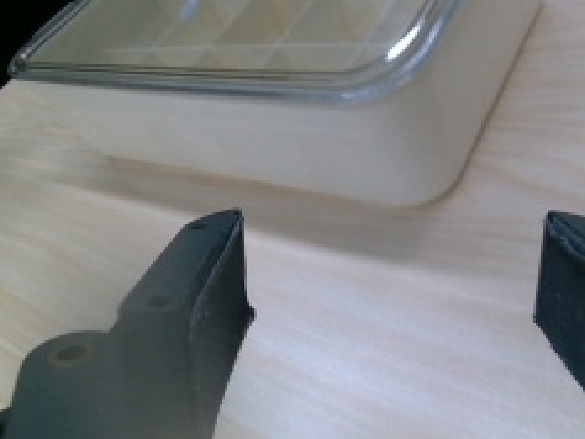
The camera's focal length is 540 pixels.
1. Depth estimate for the surface at (371, 149), please. Give it in cm. Round it.
22 cm.
2. Would you say the surface at (33, 233) or the surface at (430, 33) is farther from the camera?
The surface at (33, 233).
3. Estimate the distance between the camera and the surface at (23, 255). Give it in cm. Round it.
37 cm.
4. Tell me how far into the scene the surface at (297, 186) sits, measured from the camera. Give it in cm. Round it.
28 cm.
